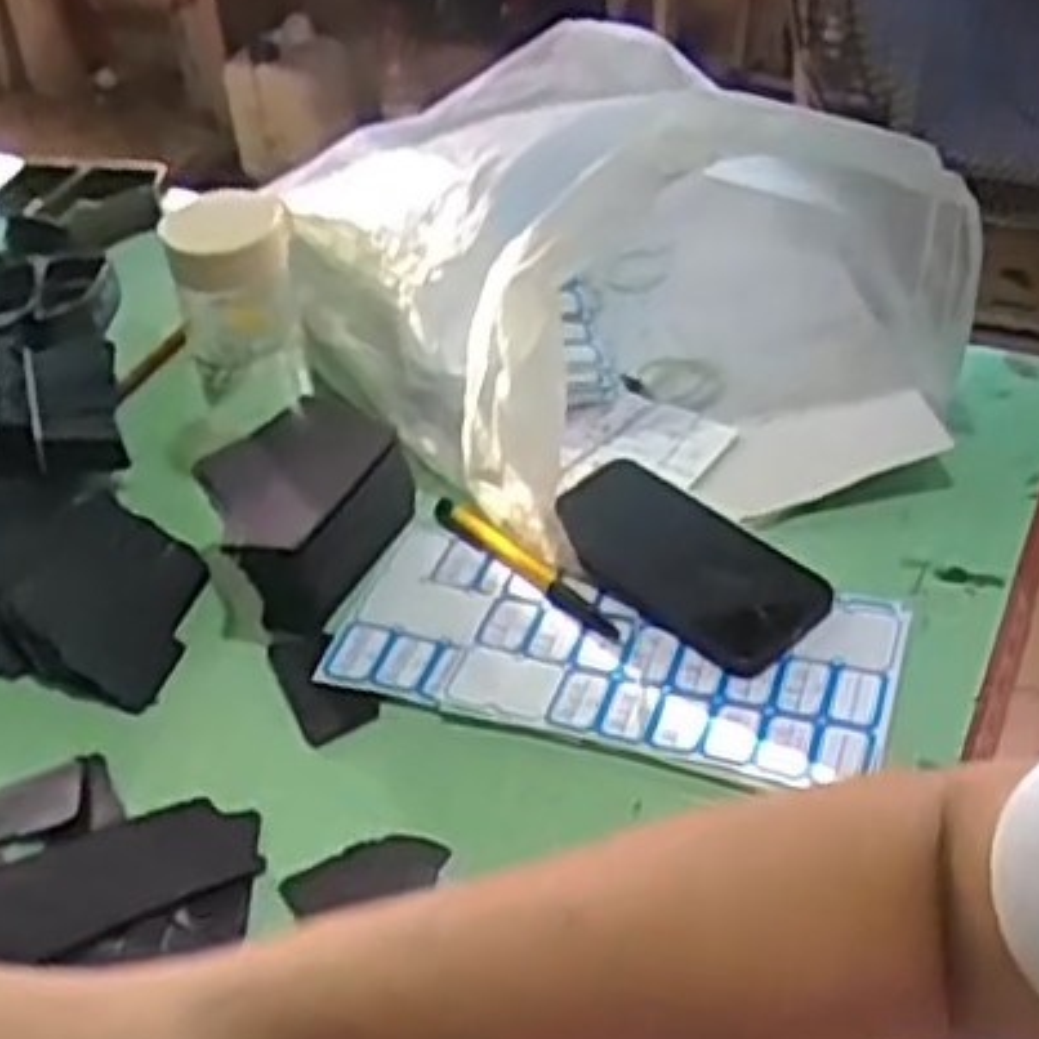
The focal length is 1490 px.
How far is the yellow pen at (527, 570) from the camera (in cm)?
74.5
